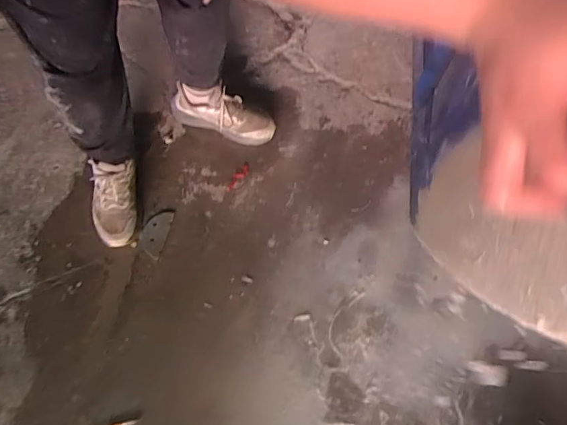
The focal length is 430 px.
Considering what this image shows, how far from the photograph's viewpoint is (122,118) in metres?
0.914

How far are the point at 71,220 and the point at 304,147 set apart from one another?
626 millimetres

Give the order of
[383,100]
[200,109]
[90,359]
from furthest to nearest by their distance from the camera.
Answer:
[383,100] → [200,109] → [90,359]

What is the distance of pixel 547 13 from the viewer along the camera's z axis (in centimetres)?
24.0

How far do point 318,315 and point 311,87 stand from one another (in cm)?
66.3

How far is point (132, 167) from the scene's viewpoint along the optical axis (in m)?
1.035

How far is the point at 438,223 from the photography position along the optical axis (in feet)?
1.711

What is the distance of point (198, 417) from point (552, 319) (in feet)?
2.582

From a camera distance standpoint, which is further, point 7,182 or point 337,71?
point 337,71

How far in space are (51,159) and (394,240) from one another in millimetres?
894

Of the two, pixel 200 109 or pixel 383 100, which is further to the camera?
pixel 383 100

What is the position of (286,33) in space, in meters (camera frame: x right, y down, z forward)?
(0.011, -0.564, 1.368)

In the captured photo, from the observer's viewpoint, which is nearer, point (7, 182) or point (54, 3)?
point (54, 3)

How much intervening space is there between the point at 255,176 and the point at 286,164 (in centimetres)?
9.1

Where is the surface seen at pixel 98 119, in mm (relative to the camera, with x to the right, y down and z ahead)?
(-379, -190, 888)

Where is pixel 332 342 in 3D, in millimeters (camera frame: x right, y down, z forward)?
(111, 293, 977)

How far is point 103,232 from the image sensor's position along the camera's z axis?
1.000 meters

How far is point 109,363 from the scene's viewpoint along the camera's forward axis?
92.5cm

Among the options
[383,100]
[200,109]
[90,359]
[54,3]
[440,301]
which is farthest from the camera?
[383,100]

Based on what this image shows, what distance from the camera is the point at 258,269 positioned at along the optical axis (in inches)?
40.90

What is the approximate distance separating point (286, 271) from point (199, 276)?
0.209 metres

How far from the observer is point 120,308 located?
0.980m

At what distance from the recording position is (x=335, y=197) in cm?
113.0
